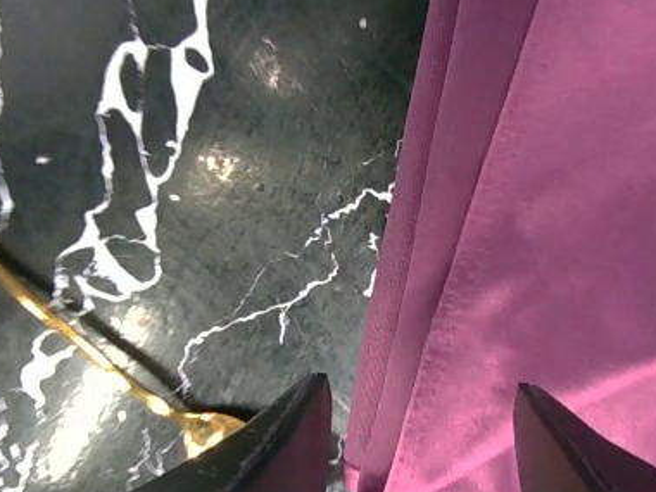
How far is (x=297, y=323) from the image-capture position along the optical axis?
0.197 meters

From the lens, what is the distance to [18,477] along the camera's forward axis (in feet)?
0.854

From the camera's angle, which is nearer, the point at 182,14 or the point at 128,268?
the point at 182,14

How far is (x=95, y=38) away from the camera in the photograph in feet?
0.604

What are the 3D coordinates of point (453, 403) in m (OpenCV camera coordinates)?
(0.035, 0.044, 0.185)

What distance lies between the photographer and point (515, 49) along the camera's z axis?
0.150m

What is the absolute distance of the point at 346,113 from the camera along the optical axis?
0.559ft

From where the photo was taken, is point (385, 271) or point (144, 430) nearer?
point (385, 271)

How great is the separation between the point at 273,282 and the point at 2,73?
3.52 inches

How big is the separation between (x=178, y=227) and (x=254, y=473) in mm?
115

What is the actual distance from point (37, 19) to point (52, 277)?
0.242ft

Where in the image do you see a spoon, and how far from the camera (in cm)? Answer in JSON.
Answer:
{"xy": [37, 306], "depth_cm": 22.1}

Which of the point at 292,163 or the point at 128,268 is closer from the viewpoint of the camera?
the point at 292,163

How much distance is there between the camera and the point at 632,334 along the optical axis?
0.163 metres

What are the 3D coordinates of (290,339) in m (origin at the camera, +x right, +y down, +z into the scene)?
(-0.011, 0.027, 0.200)

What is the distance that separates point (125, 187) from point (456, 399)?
10.9 cm

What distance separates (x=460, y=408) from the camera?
7.28 inches

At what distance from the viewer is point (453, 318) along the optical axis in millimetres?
178
